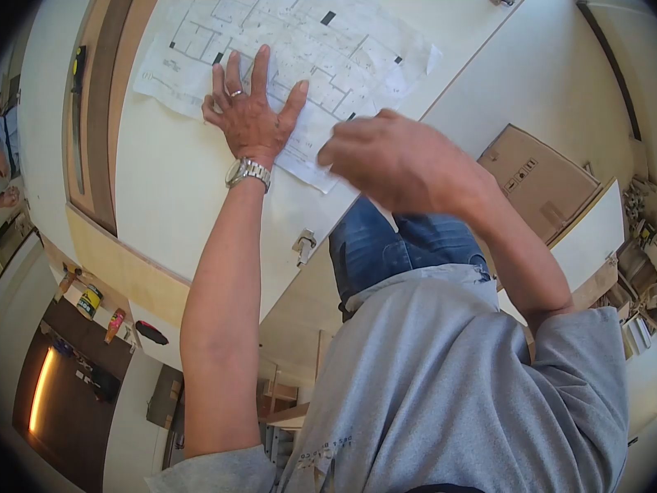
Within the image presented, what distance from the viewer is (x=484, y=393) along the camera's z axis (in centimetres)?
16.4

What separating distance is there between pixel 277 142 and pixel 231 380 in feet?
1.00

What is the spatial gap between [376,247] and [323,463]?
464 mm

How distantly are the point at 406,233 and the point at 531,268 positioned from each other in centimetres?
38.8

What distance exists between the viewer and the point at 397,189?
0.644 ft

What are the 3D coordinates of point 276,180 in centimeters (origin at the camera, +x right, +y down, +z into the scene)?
(-8.9, -11.1, 41.2)

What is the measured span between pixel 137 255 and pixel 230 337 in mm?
557

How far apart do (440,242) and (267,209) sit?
0.37 m

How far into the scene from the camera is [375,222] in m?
0.65

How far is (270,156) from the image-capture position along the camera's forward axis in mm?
340

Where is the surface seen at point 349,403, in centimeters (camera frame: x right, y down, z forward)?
(1.8, 15.0, 20.7)

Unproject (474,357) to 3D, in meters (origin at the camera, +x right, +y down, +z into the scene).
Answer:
(0.151, 0.117, 0.213)

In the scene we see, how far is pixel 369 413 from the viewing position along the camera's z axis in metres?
0.20

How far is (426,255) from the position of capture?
1.629 feet

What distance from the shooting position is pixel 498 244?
0.21m

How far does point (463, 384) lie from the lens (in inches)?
7.34

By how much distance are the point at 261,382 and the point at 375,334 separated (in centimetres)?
439.0

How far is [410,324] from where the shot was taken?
0.29m
